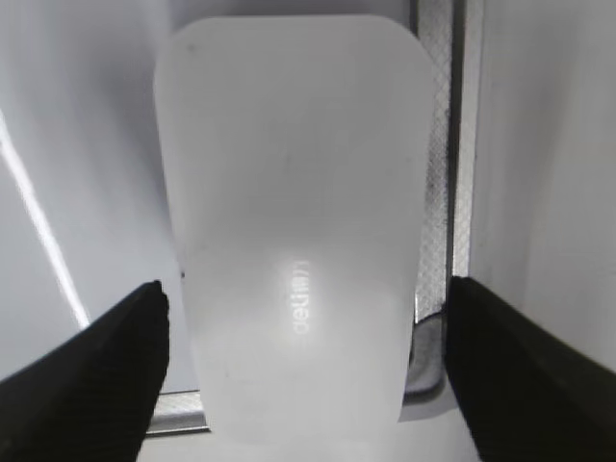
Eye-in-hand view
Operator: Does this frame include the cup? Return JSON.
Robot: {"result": false}
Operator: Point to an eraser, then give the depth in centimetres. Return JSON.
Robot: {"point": [299, 232], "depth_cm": 11.6}
